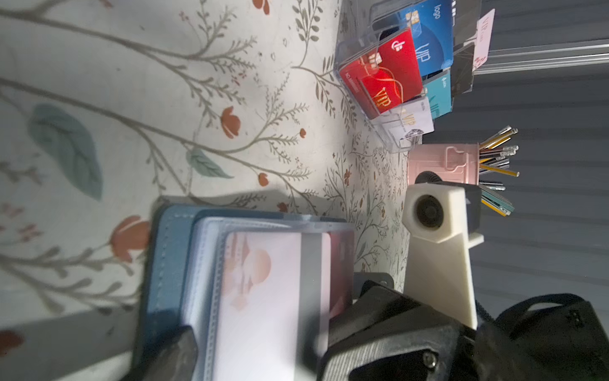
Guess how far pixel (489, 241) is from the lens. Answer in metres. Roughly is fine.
About 0.62 metres
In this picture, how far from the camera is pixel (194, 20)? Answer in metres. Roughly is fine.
About 0.10 metres
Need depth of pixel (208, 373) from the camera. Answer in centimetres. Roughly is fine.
About 11 centimetres
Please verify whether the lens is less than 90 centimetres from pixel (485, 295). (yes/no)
Yes
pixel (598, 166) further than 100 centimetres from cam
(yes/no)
No
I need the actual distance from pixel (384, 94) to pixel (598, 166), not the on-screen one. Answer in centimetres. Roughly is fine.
About 62 centimetres
